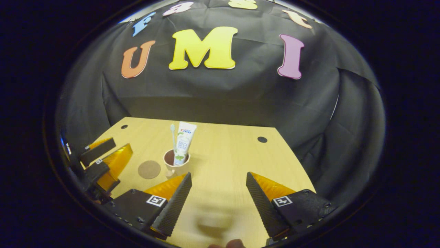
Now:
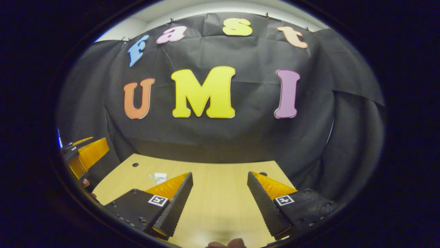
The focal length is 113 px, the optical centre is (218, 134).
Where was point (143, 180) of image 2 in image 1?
[130, 141]
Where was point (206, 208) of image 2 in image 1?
[193, 167]
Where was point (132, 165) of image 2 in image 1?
[121, 127]
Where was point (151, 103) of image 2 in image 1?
[148, 60]
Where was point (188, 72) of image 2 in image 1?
[190, 31]
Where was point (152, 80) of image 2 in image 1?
[153, 41]
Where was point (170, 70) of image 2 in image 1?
[172, 32]
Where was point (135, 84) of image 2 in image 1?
[135, 48]
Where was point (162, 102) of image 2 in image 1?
[160, 58]
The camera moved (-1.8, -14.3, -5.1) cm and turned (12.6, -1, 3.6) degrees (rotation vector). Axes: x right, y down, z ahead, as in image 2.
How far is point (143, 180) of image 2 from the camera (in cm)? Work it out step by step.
In image 1: (130, 141)
Lens distortion: too large to triangulate
Depth by eye ≈ 47.6 cm
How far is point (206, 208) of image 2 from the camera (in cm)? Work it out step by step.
In image 1: (193, 167)
Lens distortion: too large to triangulate
Depth by eye ≈ 36.0 cm
